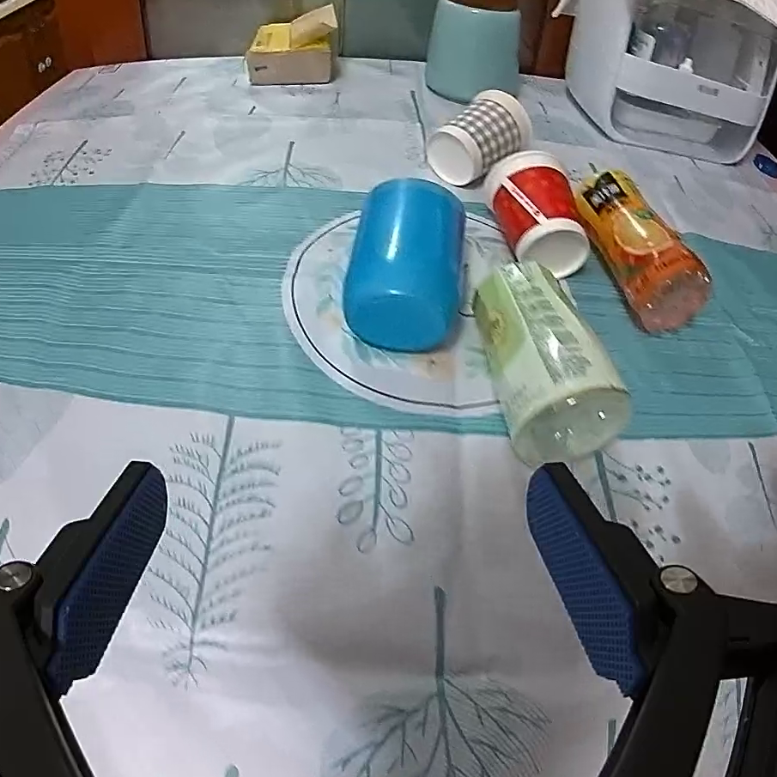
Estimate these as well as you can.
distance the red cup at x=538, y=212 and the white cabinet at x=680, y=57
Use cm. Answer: 36.7 cm
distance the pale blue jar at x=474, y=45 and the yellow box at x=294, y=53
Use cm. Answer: 21.4 cm
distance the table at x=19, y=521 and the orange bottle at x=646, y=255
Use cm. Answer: 41.7 cm
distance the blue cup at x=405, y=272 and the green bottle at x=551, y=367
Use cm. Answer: 9.6 cm
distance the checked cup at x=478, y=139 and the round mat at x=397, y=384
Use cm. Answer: 23.8 cm
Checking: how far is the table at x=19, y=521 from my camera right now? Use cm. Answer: 23.1 cm
